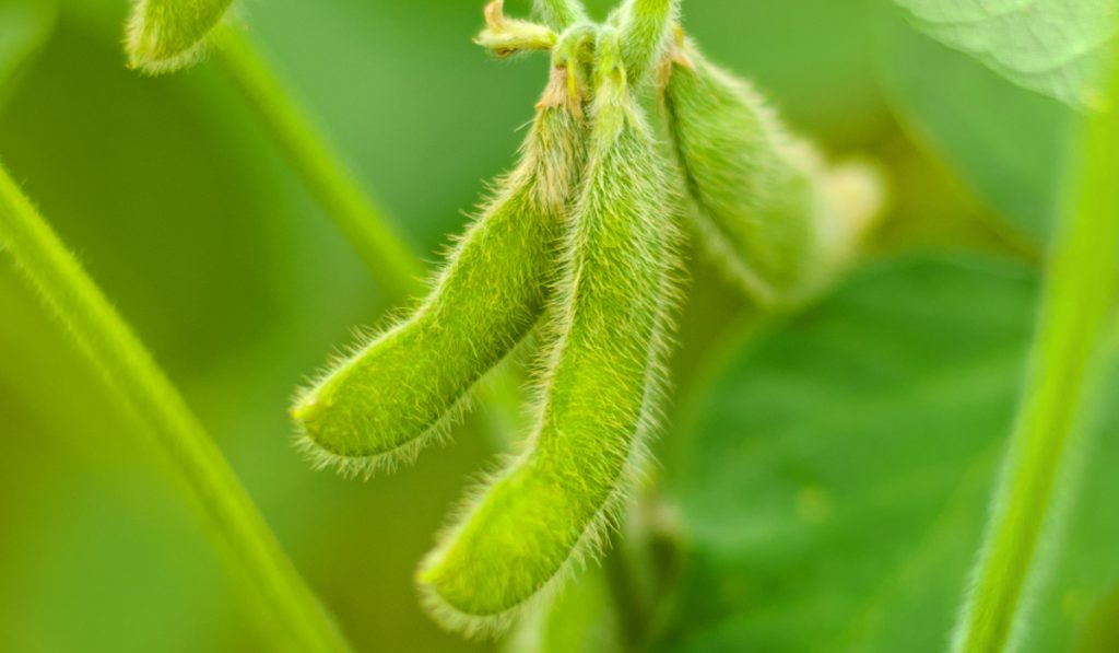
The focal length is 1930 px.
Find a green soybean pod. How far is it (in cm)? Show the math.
Pixel: (574, 383)
Opposite edges: (498, 630), (614, 34)
Size in the image = √((614 - 498)² + (630 - 34)²) = 607 px
True size ≈ 4.8 cm
Distance from the camera = focal length × true size / size in the image = 1930 × 4.8 / 607 = 15.3 cm
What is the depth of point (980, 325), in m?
0.218
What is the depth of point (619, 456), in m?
0.151
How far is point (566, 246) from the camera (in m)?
0.158
